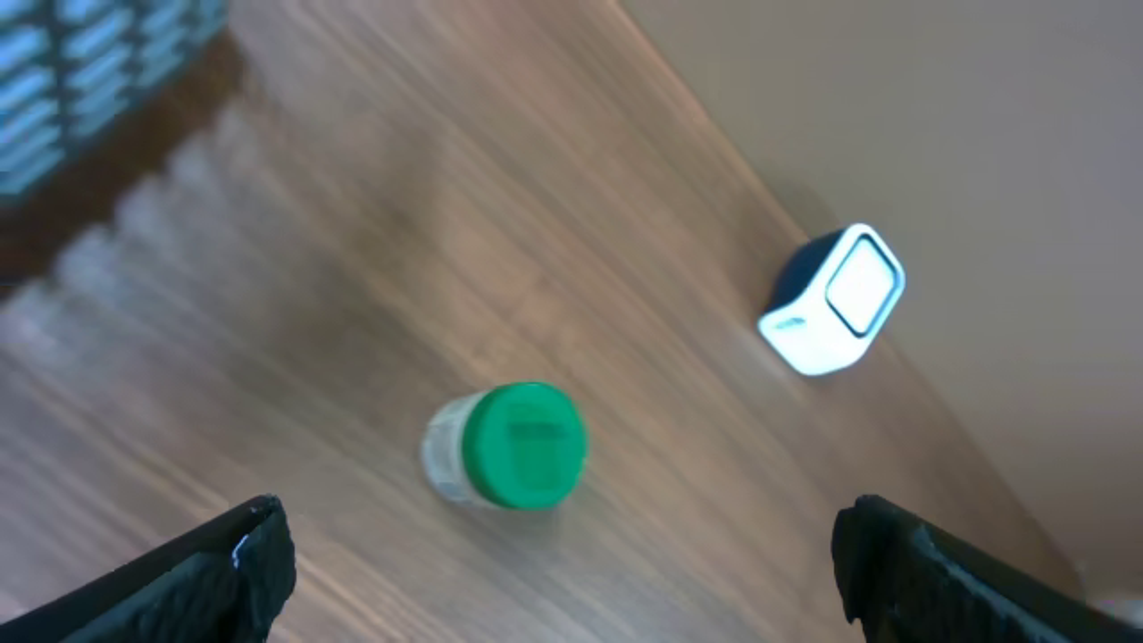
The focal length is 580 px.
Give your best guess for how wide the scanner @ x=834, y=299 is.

14.1 centimetres

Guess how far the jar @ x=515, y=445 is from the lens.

29.3 centimetres

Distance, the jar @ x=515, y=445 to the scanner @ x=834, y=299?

35.8 centimetres

